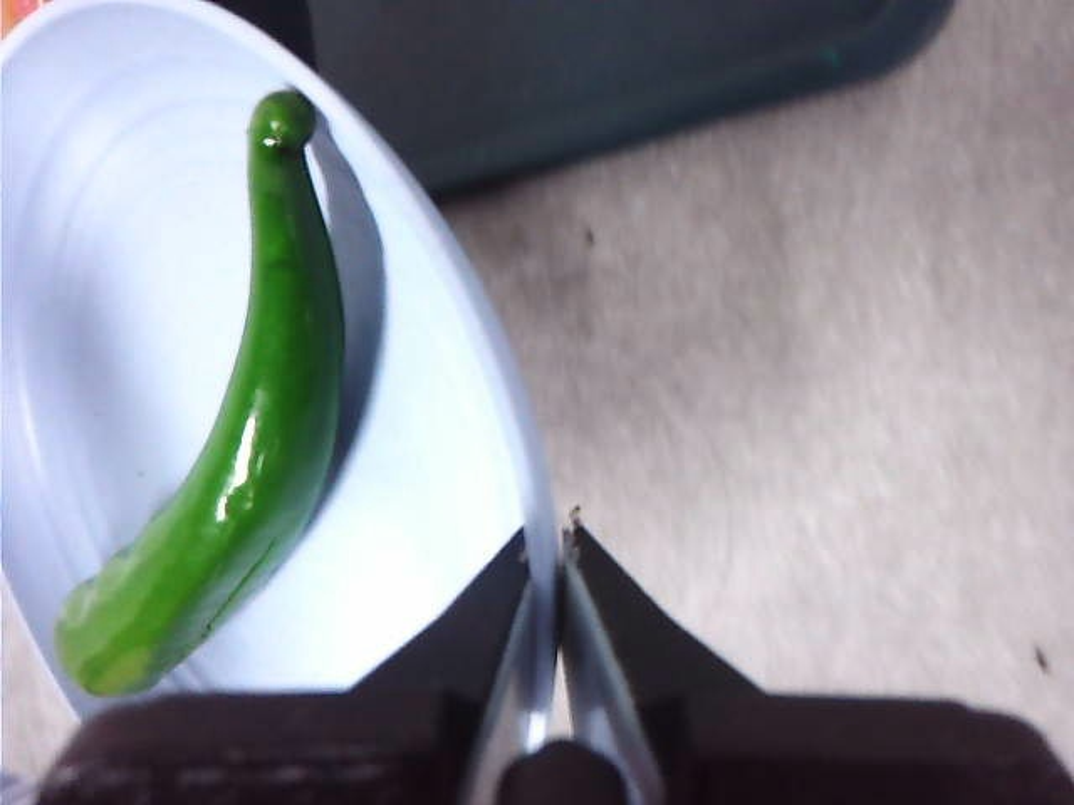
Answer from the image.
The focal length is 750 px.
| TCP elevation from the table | 4.4 inches. |
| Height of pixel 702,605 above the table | 0.0 inches. |
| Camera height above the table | 8.4 inches. |
